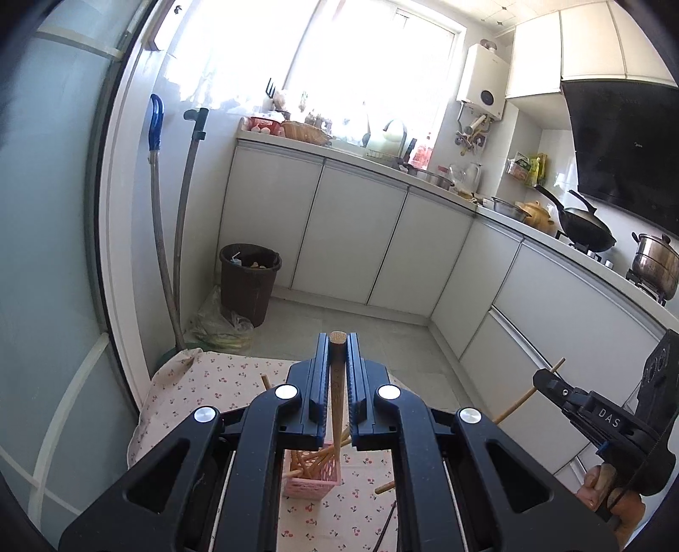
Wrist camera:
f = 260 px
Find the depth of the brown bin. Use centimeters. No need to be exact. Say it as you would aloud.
ninety-five centimetres
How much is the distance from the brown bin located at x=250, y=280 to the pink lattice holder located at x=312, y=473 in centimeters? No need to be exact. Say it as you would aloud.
seventy-five centimetres
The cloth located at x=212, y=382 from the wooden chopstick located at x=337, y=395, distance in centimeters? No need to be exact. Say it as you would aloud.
forty-seven centimetres
